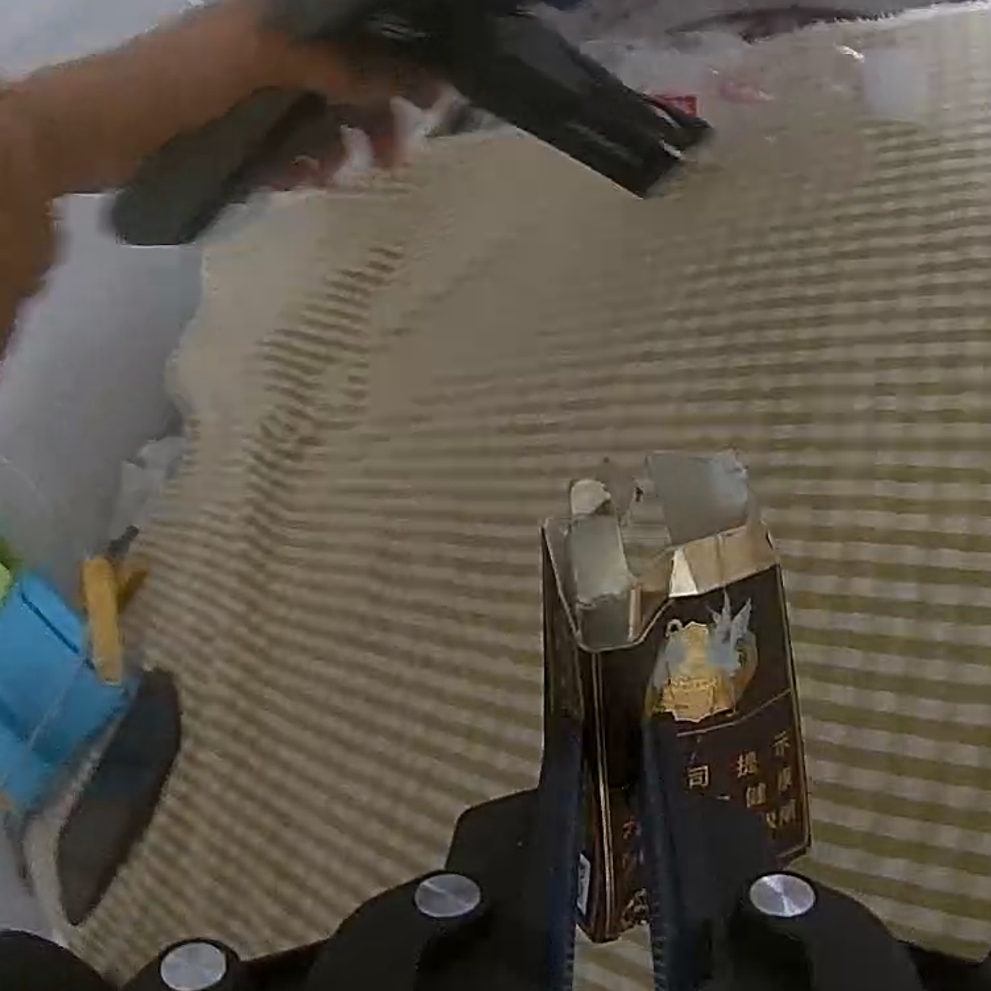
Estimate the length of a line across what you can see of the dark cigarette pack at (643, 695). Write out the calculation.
True span ≈ 3.9 cm
Edges: (546, 707), (792, 677)
Span in the image = √((792 − 546)² + (707 − 677)²) = 248 px
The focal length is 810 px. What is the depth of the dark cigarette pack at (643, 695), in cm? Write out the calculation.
Distance from the camera = focal length × true span / span in the image = 810 × 3.9 / 248 = 12.7 cm
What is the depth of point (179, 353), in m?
0.553
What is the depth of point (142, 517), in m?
0.558
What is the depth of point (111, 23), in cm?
51.3
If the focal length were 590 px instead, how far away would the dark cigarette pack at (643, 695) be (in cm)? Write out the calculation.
Distance from the camera = focal length × true span / span in the image = 590 × 3.9 / 248 = 9.3 cm
